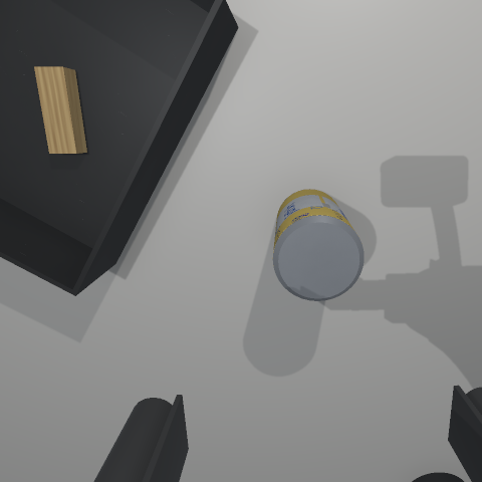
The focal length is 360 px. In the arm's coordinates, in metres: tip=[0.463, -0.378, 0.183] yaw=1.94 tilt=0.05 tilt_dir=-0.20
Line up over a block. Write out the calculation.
Block: pixel (61, 109)
Where the gripper would land: (300, 254)
Error right in the picture ≈ -0.209 m
Error up in the picture ≈ 0.106 m
Picture right, in the arm's axes = (cos(yaw), sin(yaw)) = (cos(1.94), sin(1.94)) = (-0.361, 0.933)
Picture up, in the arm's axes = (-sin(yaw), cos(yaw)) = (-0.933, -0.361)
Move = error right * picture right + error up * picture up = -0.209 * (-0.361, 0.933) + 0.106 * (-0.933, -0.361) = (-0.023, -0.233) m
Goal = tip + move = (0.463, -0.378) + (-0.023, -0.233) = (0.440, -0.611) m
Distance to move = sqrt((-0.023)^2 + (-0.233)^2) = 0.234 m
Already lined up (within 0.02 m)? 0.234 >= 0.02, so no
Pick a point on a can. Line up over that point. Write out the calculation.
Can: pixel (315, 247)
Where the gripper would land: (300, 254)
Error right in the picture ≈ 0.010 m
Error up in the picture ≈ 0.005 m
Picture right, in the arm's axes = (cos(yaw), sin(yaw)) = (cos(1.94), sin(1.94)) = (-0.361, 0.933)
Picture up, in the arm's axes = (-sin(yaw), cos(yaw)) = (-0.933, -0.361)
Move = error right * picture right + error up * picture up = 0.010 * (-0.361, 0.933) + 0.005 * (-0.933, -0.361) = (-0.008, 0.008) m
Goal = tip + move = (0.463, -0.378) + (-0.008, 0.008) = (0.455, -0.370) m
Distance to move = sqrt((-0.008)^2 + 0.008^2) = 0.011 m
Already lined up (within 0.02 m)? 0.011 < 0.02, so yes
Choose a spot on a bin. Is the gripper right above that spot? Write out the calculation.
Bin: pixel (117, 112)
Where the gripper would land: (300, 254)
Error right in the picture ≈ -0.167 m
Error up in the picture ≈ 0.104 m
Picture right, in the arm's axes = (cos(yaw), sin(yaw)) = (cos(1.94), sin(1.94)) = (-0.361, 0.933)
Picture up, in the arm's axes = (-sin(yaw), cos(yaw)) = (-0.933, -0.361)
Move = error right * picture right + error up * picture up = -0.167 * (-0.361, 0.933) + 0.104 * (-0.933, -0.361) = (-0.037, -0.193) m
Goal = tip + move = (0.463, -0.378) + (-0.037, -0.193) = (0.426, -0.571) m
Distance to move = sqrt((-0.037)^2 + (-0.193)^2) = 0.197 m
Lined up (within 0.02 m)? 0.197 >= 0.02, so no
